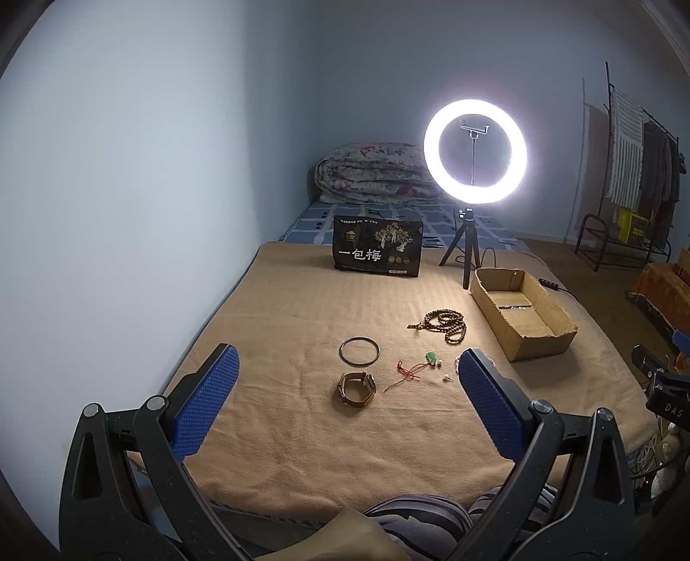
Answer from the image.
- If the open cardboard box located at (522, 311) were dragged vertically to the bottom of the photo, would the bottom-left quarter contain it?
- no
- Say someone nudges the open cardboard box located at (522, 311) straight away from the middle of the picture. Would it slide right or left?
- right
